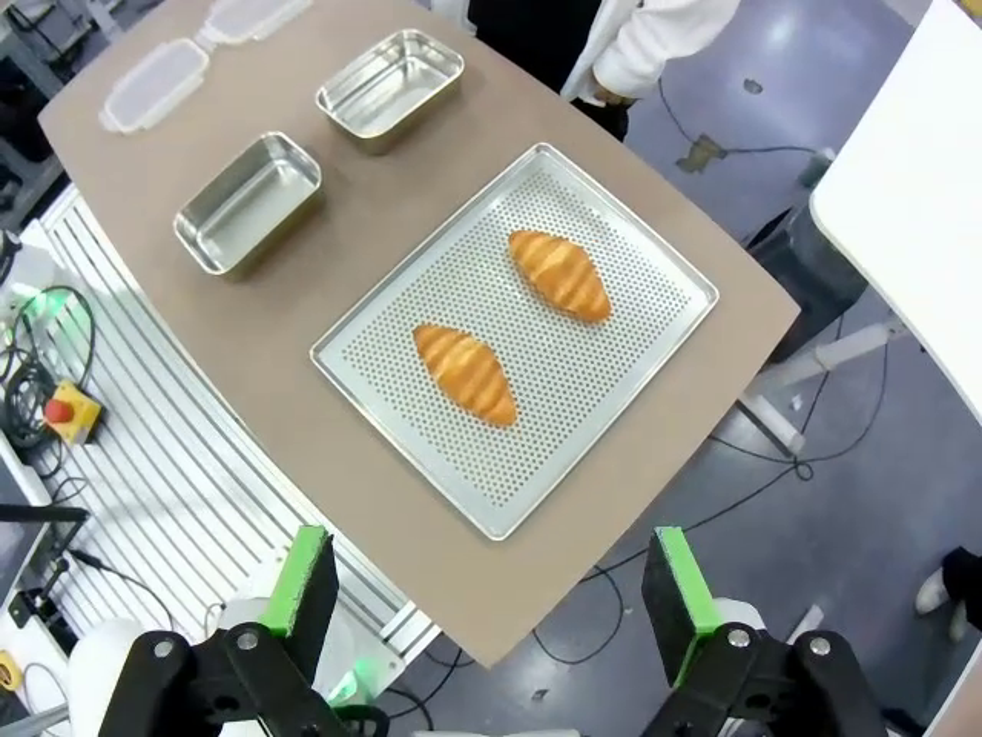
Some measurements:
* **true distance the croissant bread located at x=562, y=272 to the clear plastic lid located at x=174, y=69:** 731 millimetres
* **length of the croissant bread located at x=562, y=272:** 137 millimetres
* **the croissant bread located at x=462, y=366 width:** 66 millimetres
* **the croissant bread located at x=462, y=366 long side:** 143 millimetres
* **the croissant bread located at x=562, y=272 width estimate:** 70 millimetres
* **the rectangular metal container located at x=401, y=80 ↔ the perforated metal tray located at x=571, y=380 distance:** 485 millimetres
